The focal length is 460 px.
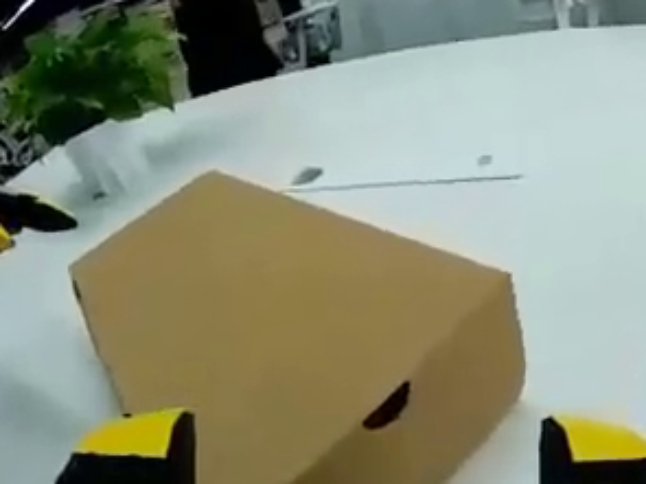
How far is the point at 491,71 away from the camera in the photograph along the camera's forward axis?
0.673 m

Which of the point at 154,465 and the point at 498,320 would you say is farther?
the point at 498,320

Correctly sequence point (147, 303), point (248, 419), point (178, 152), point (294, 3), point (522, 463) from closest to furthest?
point (248, 419) → point (522, 463) → point (147, 303) → point (178, 152) → point (294, 3)

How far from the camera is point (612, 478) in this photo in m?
0.071

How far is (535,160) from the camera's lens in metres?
0.414

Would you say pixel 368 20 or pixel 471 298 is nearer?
pixel 471 298

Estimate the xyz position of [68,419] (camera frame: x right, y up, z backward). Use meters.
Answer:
(-0.213, -0.150, -0.324)

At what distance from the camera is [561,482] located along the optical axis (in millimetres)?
77

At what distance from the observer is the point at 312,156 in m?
0.600

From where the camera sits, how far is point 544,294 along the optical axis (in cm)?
27.8

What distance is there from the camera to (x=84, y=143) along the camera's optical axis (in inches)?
28.42

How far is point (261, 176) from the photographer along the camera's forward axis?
60.0cm

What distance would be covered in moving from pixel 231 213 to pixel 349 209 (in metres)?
0.171

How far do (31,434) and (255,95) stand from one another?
873 millimetres

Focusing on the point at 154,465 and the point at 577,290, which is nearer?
the point at 154,465

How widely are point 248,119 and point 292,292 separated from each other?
0.709 meters

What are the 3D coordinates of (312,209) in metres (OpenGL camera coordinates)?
(-0.006, 0.020, -0.275)

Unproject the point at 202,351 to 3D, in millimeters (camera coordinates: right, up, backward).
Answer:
(-54, -49, -199)

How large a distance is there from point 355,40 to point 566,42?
54.6 centimetres

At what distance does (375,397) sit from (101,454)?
0.092 meters

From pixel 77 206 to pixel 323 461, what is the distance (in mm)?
815

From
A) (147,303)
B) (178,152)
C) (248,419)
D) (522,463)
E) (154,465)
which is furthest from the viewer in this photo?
(178,152)

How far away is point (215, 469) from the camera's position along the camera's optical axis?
0.465ft
